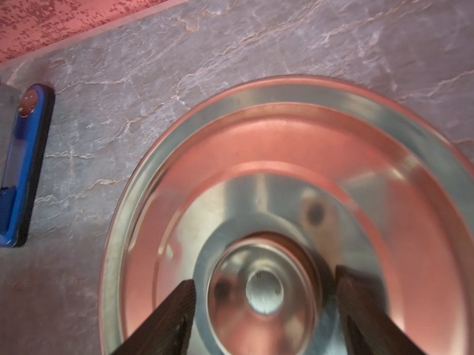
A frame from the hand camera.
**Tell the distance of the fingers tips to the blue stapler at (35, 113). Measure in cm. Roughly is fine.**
28

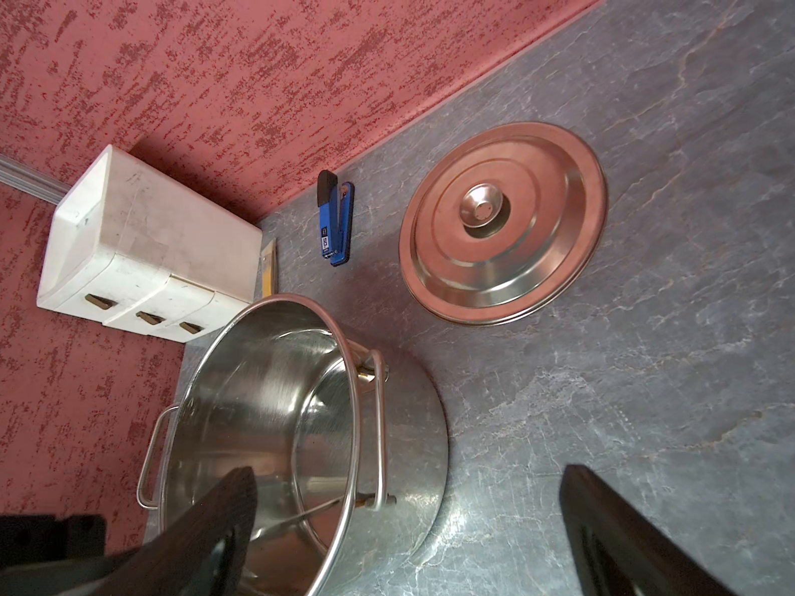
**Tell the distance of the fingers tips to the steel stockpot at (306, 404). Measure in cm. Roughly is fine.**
43

